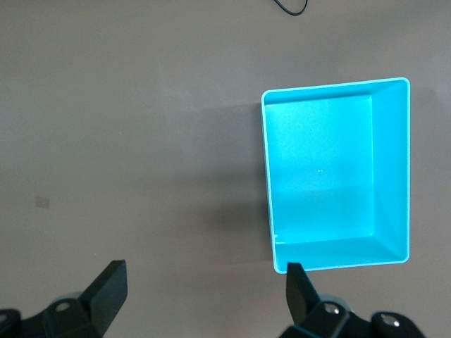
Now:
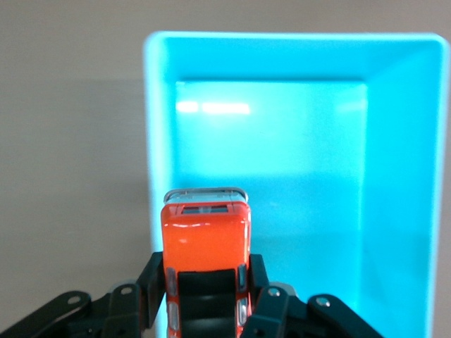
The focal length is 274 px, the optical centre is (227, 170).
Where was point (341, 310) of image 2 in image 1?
on the gripper
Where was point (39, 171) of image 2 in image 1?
[190, 160]
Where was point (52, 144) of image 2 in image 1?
[196, 145]
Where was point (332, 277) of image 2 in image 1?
[357, 210]
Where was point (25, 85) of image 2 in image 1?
[180, 114]
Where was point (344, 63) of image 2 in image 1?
[359, 89]
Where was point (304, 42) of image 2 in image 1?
[337, 86]
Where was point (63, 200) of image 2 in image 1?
[203, 175]
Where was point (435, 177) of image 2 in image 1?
[407, 149]
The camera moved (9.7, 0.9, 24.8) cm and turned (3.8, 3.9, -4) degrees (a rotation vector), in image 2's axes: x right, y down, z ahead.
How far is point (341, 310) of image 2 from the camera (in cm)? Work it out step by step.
In image 1: it moves with the camera, so can't triangulate
Depth: about 10.2 cm
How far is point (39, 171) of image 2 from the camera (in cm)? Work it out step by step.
In image 1: (190, 160)
Lens distortion: small
Corrected for the turn = (190, 160) rotated by (-3.8, -3.9, 4) degrees = (171, 175)
Parallax in x = 171 - 39 = 132 px
Pixels from centre = 171 - 227 = -56 px
Depth = (focal length * move right - pixels from centre * move ahead) / parallax = (274 * 9.7 - (-56) * 24.8) / 132 = (2657.8 - (-1388.8)) / 132 = 4046.6 / 132 = 30.7 cm
